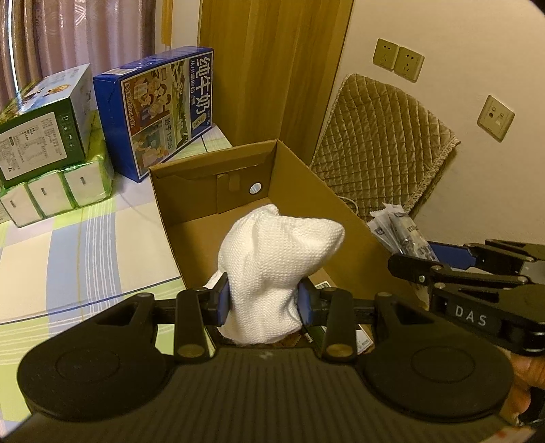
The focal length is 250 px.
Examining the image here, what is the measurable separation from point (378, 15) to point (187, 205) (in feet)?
2.56

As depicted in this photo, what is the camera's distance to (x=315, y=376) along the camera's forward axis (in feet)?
0.17

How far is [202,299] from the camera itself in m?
0.10

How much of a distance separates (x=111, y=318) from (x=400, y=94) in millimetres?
758

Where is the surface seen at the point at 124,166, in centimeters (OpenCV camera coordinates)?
(-29.3, -10.3, 45.9)

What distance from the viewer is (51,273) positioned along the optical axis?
30.5 centimetres

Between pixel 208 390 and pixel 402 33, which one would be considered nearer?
pixel 208 390

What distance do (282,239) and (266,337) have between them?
5.6 centimetres

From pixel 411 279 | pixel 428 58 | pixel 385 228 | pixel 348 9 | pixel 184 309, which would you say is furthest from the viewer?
pixel 348 9

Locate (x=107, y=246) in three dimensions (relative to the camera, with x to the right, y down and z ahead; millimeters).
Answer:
(-268, 50, 366)

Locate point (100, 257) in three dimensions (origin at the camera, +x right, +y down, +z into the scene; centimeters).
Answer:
(-27.2, 6.6, 35.0)

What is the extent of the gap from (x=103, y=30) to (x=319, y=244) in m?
1.44

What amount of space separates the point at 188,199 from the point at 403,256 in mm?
319

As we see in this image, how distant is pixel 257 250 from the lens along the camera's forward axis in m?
0.13

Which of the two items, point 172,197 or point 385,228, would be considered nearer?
point 385,228

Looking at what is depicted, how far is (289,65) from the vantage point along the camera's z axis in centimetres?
68.4

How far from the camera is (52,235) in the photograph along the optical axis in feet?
1.16

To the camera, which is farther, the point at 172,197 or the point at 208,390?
the point at 172,197

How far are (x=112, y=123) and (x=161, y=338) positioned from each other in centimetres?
37.8

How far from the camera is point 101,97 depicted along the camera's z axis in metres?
0.35

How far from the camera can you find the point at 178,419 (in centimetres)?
3.6

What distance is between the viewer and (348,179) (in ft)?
2.64

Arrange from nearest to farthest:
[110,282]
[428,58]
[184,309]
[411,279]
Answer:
[184,309], [411,279], [110,282], [428,58]
